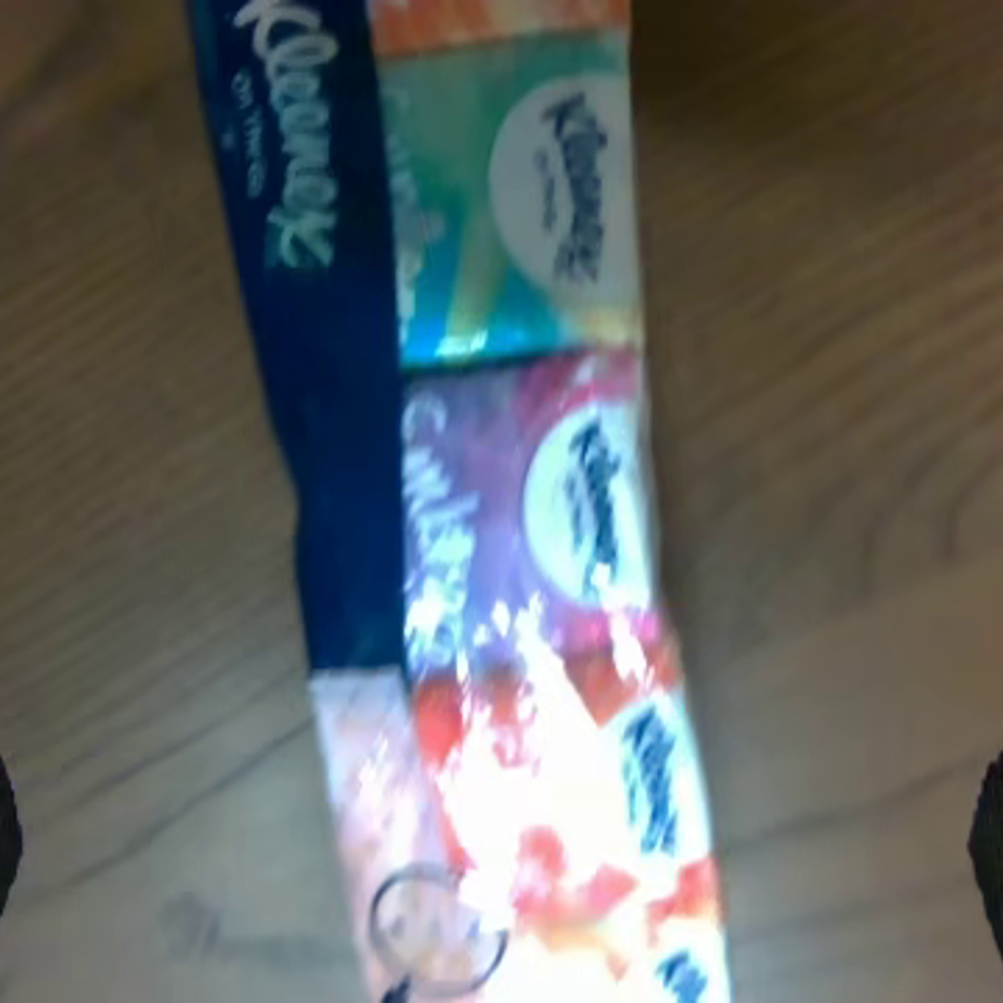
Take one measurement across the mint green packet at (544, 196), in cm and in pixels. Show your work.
Actual span ≈ 3.9 cm
Edges: (393, 208), (632, 190)
Span in the image = √((632 - 393)² + (208 - 190)²) = 240 px
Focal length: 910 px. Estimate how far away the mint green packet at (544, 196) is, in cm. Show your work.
Depth = focal length × actual span / span in the image = 910 × 3.9 / 240 = 14.8 cm
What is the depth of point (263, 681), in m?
0.222
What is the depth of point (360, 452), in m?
0.153
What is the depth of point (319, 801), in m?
0.227
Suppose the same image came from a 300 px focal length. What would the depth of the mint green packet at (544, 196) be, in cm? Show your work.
Depth = focal length × actual span / span in the image = 300 × 3.9 / 240 = 4.9 cm
